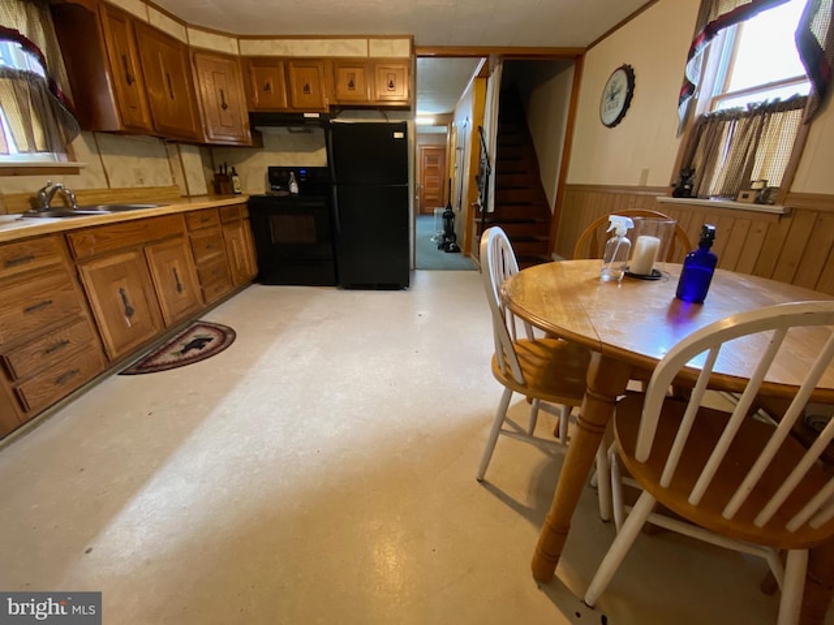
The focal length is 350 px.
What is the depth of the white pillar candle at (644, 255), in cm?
122.1
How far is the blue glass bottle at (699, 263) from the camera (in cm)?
98.5
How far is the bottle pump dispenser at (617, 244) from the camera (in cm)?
126.5
